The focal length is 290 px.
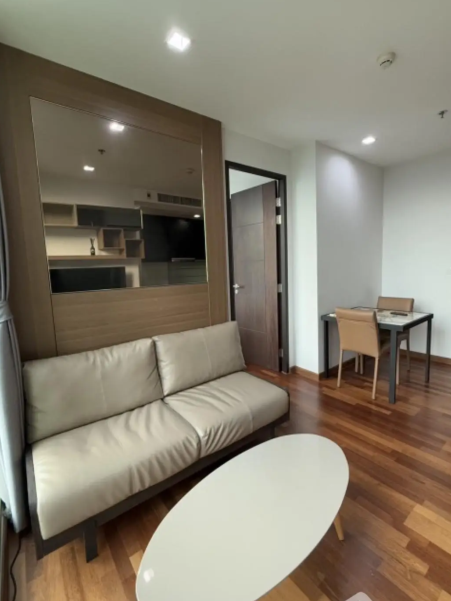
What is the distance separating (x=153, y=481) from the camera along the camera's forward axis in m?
1.49

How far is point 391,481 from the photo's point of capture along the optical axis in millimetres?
1716

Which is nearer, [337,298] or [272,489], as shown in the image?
[272,489]

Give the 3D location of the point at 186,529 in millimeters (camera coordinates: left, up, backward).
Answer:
(137, -828, -1057)

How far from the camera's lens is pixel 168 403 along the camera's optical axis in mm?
1960

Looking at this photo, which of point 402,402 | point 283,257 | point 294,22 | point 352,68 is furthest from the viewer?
point 283,257

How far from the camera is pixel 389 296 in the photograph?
4014 millimetres

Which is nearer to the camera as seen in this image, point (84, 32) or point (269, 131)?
point (84, 32)

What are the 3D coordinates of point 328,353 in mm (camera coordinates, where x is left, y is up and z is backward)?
(-1201, -611, -3275)

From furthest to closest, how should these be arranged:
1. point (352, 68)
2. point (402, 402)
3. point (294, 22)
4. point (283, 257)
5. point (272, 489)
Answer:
point (283, 257)
point (402, 402)
point (352, 68)
point (294, 22)
point (272, 489)

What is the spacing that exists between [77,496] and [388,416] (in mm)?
2335

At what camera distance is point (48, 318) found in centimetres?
187

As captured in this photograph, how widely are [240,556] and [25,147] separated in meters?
2.28

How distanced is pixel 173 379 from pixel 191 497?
0.95 meters

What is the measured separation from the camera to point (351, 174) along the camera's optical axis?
340 centimetres

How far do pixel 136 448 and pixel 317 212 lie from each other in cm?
270

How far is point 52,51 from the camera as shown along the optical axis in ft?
5.55

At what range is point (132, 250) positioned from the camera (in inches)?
85.1

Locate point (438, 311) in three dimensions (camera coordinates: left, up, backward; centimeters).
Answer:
(-274, -13, -353)

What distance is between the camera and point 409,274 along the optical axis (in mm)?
3760

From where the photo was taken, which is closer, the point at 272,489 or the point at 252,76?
the point at 272,489

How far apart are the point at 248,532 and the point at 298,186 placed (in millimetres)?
3073

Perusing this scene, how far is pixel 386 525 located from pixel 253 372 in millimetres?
2080
